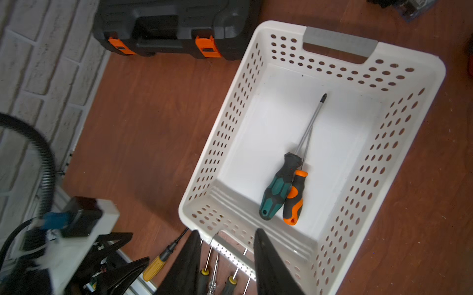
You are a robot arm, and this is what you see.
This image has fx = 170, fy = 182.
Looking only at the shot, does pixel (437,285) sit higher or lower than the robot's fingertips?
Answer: lower
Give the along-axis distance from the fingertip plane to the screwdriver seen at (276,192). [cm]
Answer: 13.3 centimeters
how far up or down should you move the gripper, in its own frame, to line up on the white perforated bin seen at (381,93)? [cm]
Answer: up 4.1 centimeters
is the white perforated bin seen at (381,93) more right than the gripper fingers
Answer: yep
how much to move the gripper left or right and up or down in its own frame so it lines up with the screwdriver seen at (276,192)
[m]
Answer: right 0.077 meters, down 0.088 meters
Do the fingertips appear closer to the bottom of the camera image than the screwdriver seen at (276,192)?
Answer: yep
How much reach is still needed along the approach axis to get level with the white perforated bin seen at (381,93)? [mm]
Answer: 178 millimeters
